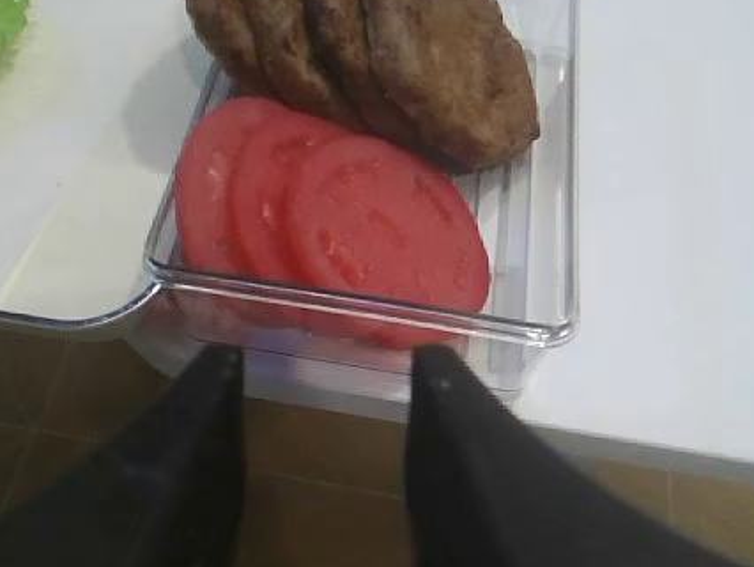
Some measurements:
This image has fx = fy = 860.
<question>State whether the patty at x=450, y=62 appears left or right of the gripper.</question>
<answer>right</answer>
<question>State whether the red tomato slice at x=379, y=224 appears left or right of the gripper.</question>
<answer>right</answer>
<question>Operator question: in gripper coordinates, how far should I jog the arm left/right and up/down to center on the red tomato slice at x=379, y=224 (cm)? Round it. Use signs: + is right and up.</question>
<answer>(2, -4)</answer>
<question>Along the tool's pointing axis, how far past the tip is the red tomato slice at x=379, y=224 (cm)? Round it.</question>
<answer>17</answer>
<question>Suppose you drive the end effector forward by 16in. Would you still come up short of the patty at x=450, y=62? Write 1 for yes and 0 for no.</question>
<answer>0</answer>
